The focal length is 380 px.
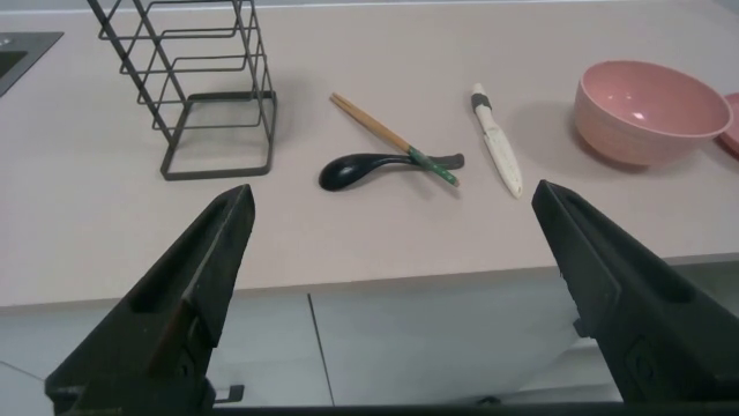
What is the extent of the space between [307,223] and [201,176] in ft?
0.448

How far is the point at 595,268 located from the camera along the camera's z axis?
9.2 centimetres

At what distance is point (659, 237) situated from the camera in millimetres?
381

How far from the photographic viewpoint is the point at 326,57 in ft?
1.973

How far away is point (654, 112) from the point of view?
1.531ft

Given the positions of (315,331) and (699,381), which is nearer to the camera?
(699,381)

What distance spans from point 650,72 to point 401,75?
0.319 metres

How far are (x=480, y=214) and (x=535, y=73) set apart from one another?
331mm

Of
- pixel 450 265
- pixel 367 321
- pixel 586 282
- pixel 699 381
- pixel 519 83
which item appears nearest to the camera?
pixel 699 381

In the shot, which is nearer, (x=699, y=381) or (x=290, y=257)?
(x=699, y=381)

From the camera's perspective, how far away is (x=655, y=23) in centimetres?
75.2

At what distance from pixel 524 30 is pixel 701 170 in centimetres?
39.1

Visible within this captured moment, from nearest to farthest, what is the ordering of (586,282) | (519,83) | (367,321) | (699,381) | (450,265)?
1. (699,381)
2. (586,282)
3. (450,265)
4. (367,321)
5. (519,83)

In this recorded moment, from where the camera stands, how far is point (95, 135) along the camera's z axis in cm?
46.4

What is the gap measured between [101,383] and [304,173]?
368 mm

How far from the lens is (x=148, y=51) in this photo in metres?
0.599

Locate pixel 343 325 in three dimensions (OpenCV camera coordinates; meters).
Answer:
(-0.031, 0.132, 0.449)

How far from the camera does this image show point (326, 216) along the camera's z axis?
38.3 cm

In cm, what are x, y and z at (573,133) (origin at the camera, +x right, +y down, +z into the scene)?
(26.5, -10.5, 49.0)

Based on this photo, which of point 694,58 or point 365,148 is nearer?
point 365,148

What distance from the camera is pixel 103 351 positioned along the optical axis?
0.067 meters

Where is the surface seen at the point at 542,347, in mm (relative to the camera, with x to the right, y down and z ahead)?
(283, 219, 618)

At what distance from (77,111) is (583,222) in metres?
0.611
